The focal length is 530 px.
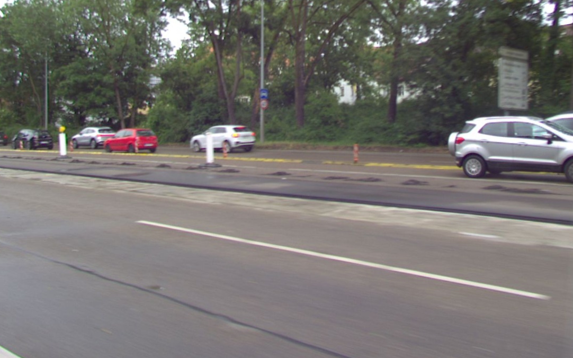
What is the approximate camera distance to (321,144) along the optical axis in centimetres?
3008

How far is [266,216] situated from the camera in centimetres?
3255

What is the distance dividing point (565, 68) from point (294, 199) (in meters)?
21.1

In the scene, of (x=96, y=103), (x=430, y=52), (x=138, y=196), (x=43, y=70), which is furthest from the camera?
(x=43, y=70)

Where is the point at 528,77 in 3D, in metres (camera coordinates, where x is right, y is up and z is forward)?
(10.99, 4.50, 23.69)

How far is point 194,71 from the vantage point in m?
46.0

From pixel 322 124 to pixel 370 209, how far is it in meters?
22.4

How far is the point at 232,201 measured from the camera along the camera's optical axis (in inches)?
424

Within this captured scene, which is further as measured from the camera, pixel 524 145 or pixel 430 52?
pixel 430 52

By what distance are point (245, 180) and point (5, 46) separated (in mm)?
52499

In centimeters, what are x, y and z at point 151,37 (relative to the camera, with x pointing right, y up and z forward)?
(-1183, 1198, 4524)

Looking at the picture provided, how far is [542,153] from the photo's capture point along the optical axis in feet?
44.0

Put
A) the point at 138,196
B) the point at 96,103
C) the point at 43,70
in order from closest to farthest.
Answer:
1. the point at 138,196
2. the point at 96,103
3. the point at 43,70

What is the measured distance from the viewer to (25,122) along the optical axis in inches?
2310

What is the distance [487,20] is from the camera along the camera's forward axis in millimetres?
22604

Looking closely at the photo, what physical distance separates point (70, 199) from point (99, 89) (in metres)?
35.1

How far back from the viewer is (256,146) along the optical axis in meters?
28.8

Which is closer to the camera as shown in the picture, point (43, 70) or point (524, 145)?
point (524, 145)

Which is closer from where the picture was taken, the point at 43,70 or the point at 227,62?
the point at 227,62

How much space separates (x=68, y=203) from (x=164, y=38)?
1454 inches

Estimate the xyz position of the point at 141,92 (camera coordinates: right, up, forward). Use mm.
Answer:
(-12626, 7279, 45521)

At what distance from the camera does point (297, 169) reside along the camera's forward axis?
1768cm

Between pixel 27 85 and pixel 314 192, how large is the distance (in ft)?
163
